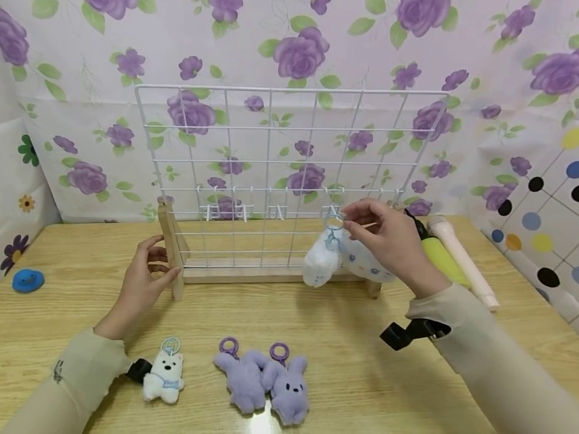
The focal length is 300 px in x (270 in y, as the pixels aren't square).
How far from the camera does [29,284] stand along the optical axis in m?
0.474

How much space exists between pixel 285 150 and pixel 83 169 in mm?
404

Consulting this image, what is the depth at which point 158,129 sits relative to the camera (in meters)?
0.520

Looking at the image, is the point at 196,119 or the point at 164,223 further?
the point at 196,119

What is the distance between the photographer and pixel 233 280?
1.764ft

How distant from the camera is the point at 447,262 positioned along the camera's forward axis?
1.989ft

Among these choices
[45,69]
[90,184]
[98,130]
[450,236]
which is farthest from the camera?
[450,236]

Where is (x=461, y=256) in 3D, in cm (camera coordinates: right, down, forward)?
(33.5, 8.7, 62.2)

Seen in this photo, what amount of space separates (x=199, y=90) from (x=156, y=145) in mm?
137

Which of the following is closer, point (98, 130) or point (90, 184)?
point (98, 130)

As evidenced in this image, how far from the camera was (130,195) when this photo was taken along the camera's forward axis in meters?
0.602

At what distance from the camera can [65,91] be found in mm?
442

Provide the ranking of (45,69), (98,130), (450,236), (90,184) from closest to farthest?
1. (45,69)
2. (98,130)
3. (90,184)
4. (450,236)

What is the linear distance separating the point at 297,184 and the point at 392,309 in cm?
32.9

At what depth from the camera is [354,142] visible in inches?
23.93

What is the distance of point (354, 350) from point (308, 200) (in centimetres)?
35.6

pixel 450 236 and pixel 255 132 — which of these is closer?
pixel 255 132

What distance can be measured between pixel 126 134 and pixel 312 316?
0.487 meters

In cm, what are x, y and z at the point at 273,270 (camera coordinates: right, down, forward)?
(-3.0, 11.0, 54.9)

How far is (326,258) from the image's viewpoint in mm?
429

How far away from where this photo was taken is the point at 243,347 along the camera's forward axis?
1.490ft

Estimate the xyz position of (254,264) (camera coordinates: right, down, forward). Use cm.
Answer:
(-6.5, 9.9, 54.8)

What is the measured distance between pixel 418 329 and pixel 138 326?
1.348 ft
